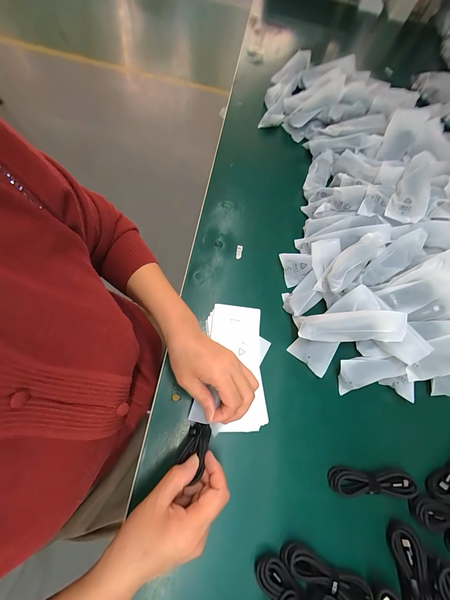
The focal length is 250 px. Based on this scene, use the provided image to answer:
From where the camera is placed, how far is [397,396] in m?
0.399

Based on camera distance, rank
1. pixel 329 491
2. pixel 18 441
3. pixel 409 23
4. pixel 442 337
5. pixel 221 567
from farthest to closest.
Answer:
pixel 409 23, pixel 442 337, pixel 329 491, pixel 221 567, pixel 18 441

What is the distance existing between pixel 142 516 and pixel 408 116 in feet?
2.571

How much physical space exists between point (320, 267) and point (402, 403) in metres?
0.253

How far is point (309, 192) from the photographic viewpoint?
52.4 cm

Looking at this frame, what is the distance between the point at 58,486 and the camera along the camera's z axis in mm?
196

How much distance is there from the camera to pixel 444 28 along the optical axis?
97.5cm

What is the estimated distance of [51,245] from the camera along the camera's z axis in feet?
0.680

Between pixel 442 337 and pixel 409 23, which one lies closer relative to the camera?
pixel 442 337

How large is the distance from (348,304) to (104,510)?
48.0 centimetres

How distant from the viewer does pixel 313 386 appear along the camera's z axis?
0.395 meters

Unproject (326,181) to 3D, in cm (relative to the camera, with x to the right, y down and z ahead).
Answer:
(22.5, -26.3, 55.8)

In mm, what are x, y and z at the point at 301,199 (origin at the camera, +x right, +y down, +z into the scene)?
(168, -221, 553)

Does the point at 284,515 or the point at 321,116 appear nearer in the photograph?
the point at 284,515

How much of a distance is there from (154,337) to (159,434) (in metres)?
0.158

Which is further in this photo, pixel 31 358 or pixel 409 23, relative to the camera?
pixel 409 23

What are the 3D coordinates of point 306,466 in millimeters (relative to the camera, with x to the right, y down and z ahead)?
(113, 233, 352)

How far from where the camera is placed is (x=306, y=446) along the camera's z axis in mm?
363

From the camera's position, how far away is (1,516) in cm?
16.6

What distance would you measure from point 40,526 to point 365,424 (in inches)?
15.76

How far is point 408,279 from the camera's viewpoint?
0.395 meters

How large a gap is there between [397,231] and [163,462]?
516 mm

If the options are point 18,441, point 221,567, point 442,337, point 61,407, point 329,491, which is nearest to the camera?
point 18,441
